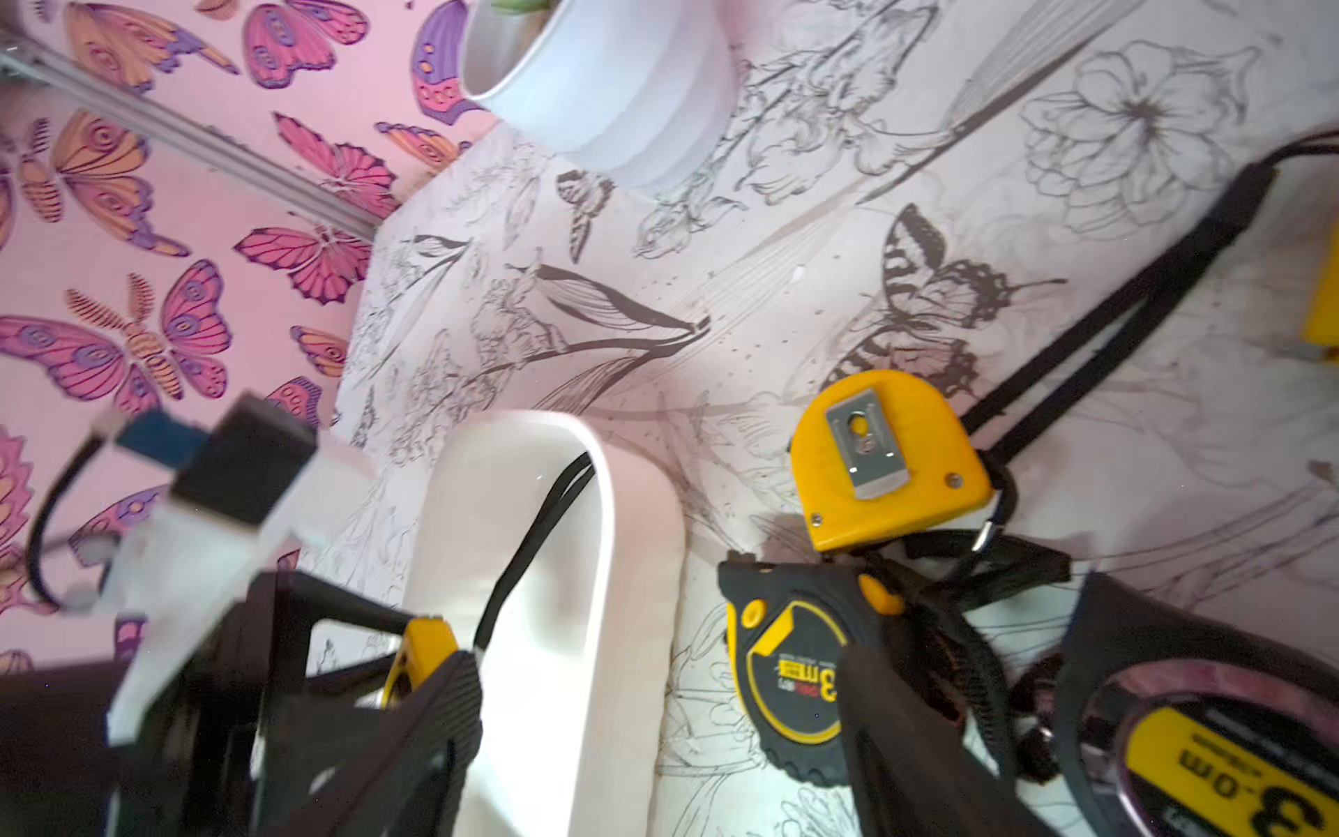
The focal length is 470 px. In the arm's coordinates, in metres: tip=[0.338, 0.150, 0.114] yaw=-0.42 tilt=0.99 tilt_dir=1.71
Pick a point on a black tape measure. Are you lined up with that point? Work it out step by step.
Black tape measure: at (802, 608)
Spot straight below the gripper: (812, 643)
Error right in the image ~ -0.003 m
Error up in the image ~ 0.010 m
Image right, in the arm's axes = (cos(yaw), sin(yaw)) = (cos(-0.42), sin(-0.42)) = (0.913, -0.408)
Image up, in the arm's axes = (-sin(yaw), cos(yaw)) = (0.408, 0.913)
Move = error right * image right + error up * image up = -0.003 * (0.913, -0.408) + 0.010 * (0.408, 0.913) = (0.001, 0.010) m
Goal = tip + move = (0.338, 0.150) + (0.001, 0.010) = (0.339, 0.160) m
Length of the move = sqrt(0.001**2 + 0.010**2) = 0.010 m
Lined up (within 0.02 m)? 0.010 < 0.02, so yes
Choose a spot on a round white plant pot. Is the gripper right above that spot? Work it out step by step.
Round white plant pot: at (621, 85)
Spot straight below the gripper: (812, 643)
Error right in the image ~ -0.052 m
Error up in the image ~ 0.222 m
Image right, in the arm's axes = (cos(yaw), sin(yaw)) = (cos(-0.42), sin(-0.42)) = (0.913, -0.408)
Image up, in the arm's axes = (-sin(yaw), cos(yaw)) = (0.408, 0.913)
Move = error right * image right + error up * image up = -0.052 * (0.913, -0.408) + 0.222 * (0.408, 0.913) = (0.043, 0.224) m
Goal = tip + move = (0.338, 0.150) + (0.043, 0.224) = (0.381, 0.374) m
Length of the move = sqrt(0.043**2 + 0.224**2) = 0.228 m
Lined up (within 0.02 m)? 0.228 >= 0.02, so no
